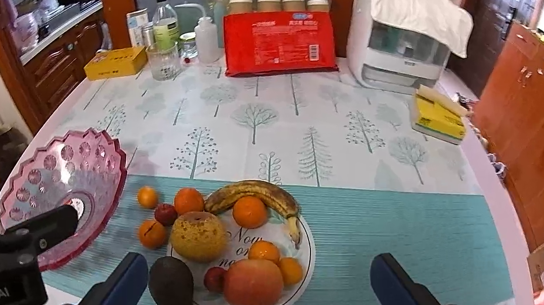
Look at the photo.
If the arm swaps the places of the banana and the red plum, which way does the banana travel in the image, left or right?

left

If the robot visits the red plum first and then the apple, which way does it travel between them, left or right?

right

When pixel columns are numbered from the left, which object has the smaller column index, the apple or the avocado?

the avocado

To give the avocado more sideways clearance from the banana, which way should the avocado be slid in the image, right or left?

left

